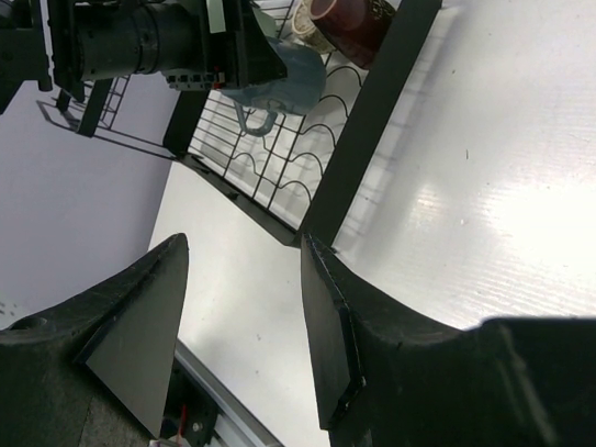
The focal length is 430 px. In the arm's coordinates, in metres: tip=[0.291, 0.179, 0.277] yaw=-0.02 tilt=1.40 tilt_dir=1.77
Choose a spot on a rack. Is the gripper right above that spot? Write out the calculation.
Rack: pixel (370, 95)
Where the gripper would land: (553, 313)
Error right in the image ≈ -0.082 m
Error up in the image ≈ 0.201 m
Image right, in the arm's axes = (cos(yaw), sin(yaw)) = (cos(-0.02), sin(-0.02)) = (1.000, -0.020)
Image up, in the arm's axes = (-sin(yaw), cos(yaw)) = (0.020, 1.000)
Move = error right * image right + error up * image up = -0.082 * (1.000, -0.020) + 0.201 * (0.020, 1.000) = (-0.078, 0.203) m
Target = tip + move = (0.291, 0.179) + (-0.078, 0.203) = (0.213, 0.382) m
Distance to move = sqrt((-0.078)^2 + 0.203^2) = 0.217 m
Lined up (within 0.02 m)? 0.217 >= 0.02, so no
